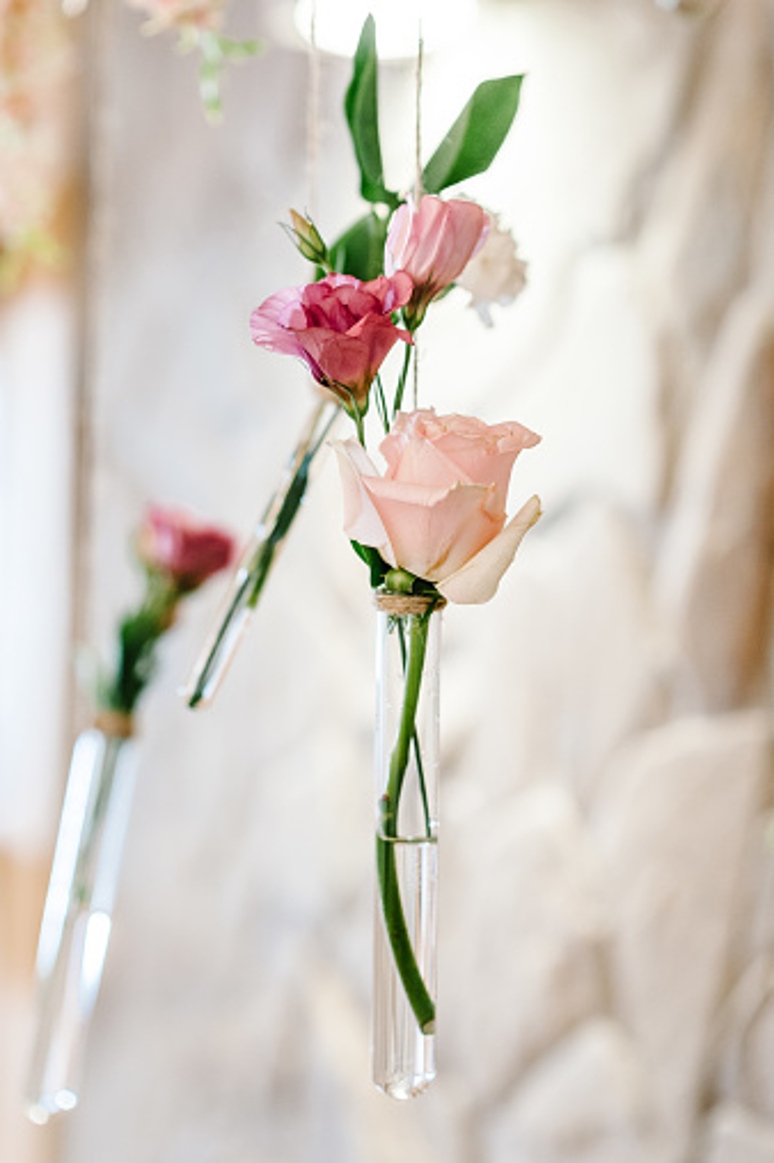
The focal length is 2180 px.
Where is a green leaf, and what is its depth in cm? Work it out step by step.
Pixel: (367, 120)
Edges: (367, 17), (374, 200)
Size in pixels = √((374 - 367)² + (200 - 17)²) = 183 px
True size ≈ 6.7 cm
Distance from the camera = focal length × true size / size in pixels = 2180 × 6.7 / 183 = 79.8 cm
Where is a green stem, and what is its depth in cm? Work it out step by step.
Pixel: (390, 832)
Edges: (413, 616), (422, 1029)
Size in pixels = √((422 - 413)² + (1029 - 616)²) = 413 px
True size ≈ 13.8 cm
Distance from the camera = focal length × true size / size in pixels = 2180 × 13.8 / 413 = 72.8 cm
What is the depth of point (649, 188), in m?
1.098
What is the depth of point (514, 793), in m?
1.164
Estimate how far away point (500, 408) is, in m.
1.132
